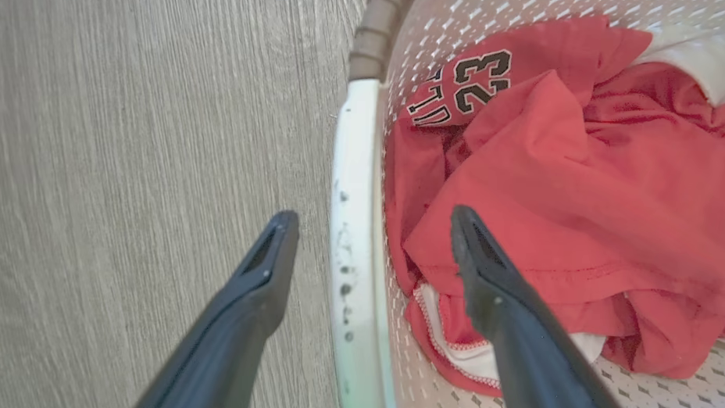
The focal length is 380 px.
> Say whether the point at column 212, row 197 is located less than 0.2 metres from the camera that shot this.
no
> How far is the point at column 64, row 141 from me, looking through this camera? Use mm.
Approximately 253 millimetres.
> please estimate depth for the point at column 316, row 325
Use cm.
Roughly 26.7 centimetres.
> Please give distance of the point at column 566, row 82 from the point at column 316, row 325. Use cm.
They're about 21.3 centimetres apart.
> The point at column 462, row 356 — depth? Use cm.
That's 21.2 centimetres.
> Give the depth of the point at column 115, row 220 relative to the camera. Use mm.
I'd estimate 257 millimetres.
